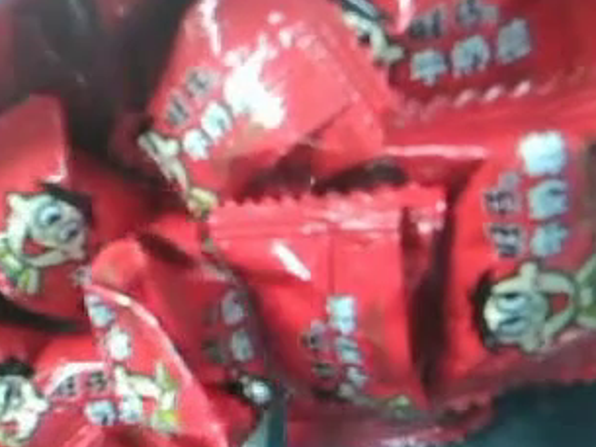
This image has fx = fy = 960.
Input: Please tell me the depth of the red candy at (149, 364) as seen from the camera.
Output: 115 mm.
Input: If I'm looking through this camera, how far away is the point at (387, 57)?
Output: 114 mm.
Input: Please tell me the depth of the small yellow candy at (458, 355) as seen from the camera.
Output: Not in this picture.
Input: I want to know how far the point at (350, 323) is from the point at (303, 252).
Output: 10 mm.
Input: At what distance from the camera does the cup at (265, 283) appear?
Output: Not in frame.
